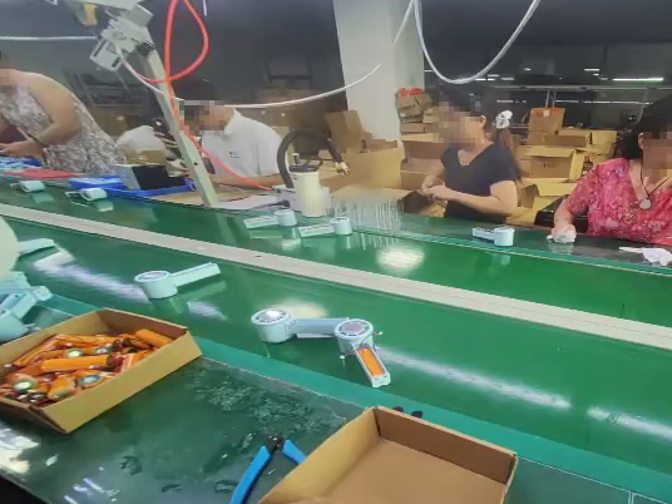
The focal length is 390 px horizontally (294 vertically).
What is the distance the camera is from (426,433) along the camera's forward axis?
0.393 metres

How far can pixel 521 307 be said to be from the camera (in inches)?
26.70

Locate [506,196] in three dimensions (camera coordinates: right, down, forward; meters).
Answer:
(0.571, -0.265, 1.306)

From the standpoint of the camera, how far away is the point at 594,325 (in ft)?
1.966

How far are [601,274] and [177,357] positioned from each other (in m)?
1.163

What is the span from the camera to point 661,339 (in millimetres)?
541

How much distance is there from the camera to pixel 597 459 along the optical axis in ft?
1.145

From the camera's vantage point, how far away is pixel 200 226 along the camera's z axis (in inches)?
73.94

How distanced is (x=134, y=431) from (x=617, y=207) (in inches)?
48.40

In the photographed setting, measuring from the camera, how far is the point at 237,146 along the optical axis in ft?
6.594

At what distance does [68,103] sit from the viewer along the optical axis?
2.626 m

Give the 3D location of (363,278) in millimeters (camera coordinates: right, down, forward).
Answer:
(59, 78, 897)

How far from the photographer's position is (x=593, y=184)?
1.063m

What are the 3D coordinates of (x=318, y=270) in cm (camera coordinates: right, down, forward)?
(-3.4, 5.8, 96.0)
